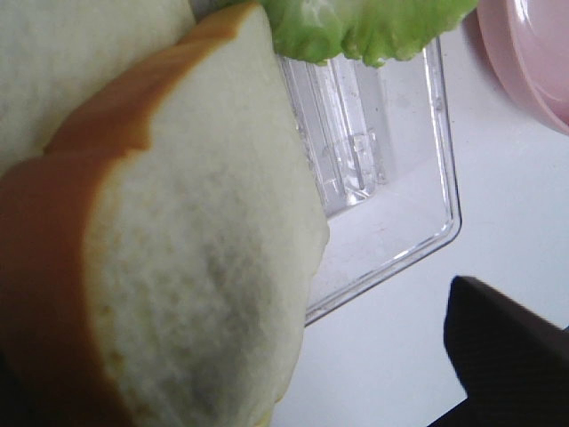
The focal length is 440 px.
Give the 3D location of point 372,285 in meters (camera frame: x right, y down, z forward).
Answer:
(0.037, 0.038, 0.182)

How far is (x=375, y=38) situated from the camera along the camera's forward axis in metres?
0.169

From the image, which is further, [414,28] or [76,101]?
[414,28]

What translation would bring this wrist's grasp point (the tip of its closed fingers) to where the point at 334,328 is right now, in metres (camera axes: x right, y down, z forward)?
(0.029, 0.044, 0.128)

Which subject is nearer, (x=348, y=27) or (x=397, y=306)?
(x=348, y=27)

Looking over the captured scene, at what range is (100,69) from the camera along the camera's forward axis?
0.104 meters

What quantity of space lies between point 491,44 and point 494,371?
170mm

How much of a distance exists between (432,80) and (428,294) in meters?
0.153

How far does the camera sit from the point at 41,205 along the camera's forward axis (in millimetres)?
73

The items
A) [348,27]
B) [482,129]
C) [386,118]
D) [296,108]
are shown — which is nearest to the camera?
[348,27]

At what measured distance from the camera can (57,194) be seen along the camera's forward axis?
0.074 m

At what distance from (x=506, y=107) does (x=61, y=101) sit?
9.36 inches

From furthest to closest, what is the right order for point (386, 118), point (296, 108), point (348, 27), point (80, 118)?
point (386, 118) → point (296, 108) → point (348, 27) → point (80, 118)

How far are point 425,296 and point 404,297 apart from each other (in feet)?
0.056

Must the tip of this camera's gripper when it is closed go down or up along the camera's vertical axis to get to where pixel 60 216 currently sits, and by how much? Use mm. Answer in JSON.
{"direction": "up", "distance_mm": 28}

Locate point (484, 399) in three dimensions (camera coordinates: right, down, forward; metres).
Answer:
(0.047, 0.047, 0.102)

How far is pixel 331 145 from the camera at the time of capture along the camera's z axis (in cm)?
21.1

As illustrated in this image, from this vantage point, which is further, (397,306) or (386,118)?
(397,306)

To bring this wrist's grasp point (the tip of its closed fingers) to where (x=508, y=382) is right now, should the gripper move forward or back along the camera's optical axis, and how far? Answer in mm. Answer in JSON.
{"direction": "back", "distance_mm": 28}

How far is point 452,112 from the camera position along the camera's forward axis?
237 millimetres

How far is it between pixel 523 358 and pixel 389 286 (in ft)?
0.563

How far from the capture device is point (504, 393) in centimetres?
9.4

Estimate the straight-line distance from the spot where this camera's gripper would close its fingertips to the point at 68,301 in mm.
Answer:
63

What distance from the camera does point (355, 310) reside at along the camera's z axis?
251 mm

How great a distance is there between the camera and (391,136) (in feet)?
0.738

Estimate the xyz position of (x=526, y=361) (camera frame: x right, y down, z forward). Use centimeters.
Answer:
(4.7, 3.3, 8.6)

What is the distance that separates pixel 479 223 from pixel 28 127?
25.6 centimetres
